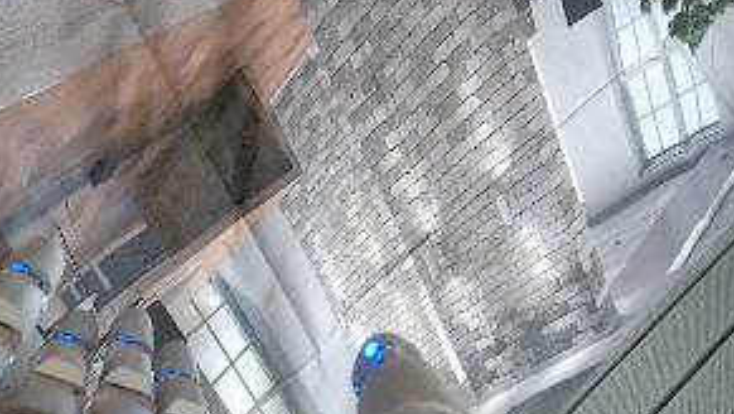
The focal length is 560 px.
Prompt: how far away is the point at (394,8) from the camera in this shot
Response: Approximately 28.1 in.

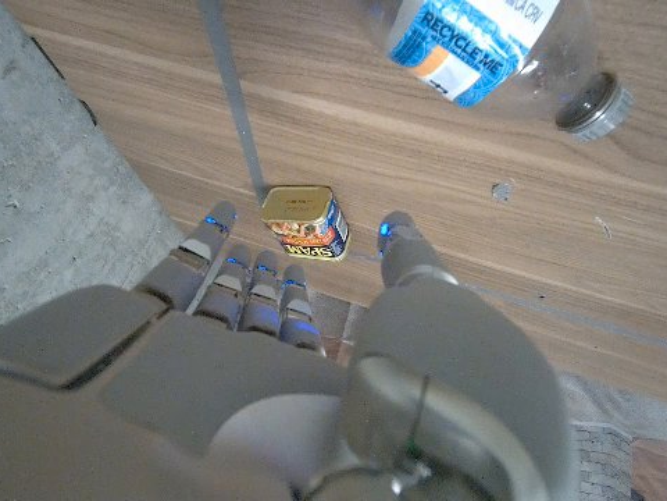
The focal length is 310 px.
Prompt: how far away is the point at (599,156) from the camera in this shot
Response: Approximately 9.6 in.

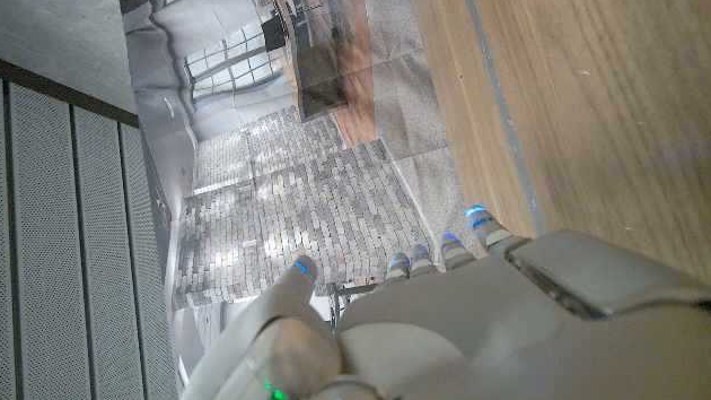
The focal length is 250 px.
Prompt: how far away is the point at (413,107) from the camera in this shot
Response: Approximately 22.0 in.

